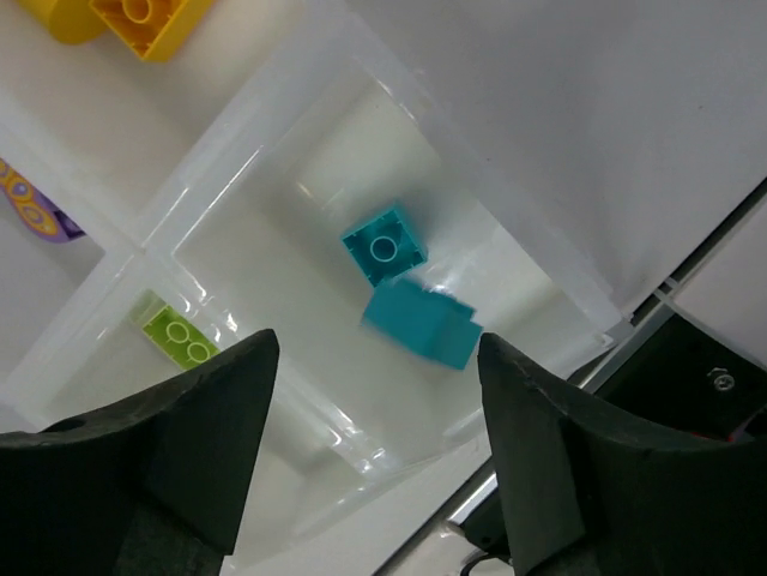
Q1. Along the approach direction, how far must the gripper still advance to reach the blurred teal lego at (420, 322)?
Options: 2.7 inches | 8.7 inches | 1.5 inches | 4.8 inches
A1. 1.5 inches

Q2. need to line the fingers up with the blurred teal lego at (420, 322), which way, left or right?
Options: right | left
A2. right

